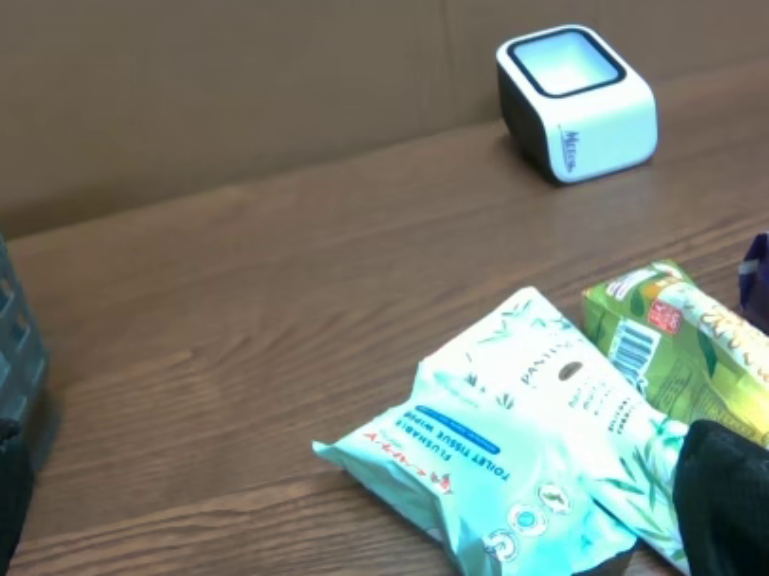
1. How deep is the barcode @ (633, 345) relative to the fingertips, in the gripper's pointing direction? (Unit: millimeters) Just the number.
167
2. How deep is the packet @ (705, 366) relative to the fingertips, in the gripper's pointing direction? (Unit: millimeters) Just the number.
134
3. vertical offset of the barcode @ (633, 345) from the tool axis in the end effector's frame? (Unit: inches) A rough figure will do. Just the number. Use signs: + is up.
-4
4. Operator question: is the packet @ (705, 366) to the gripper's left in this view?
nope
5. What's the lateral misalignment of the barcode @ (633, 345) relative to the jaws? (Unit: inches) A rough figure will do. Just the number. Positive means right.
+5
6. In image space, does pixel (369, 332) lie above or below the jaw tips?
above
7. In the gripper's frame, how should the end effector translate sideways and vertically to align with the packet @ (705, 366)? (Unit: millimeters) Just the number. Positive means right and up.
[+151, -88]
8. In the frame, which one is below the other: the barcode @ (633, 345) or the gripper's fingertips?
the gripper's fingertips
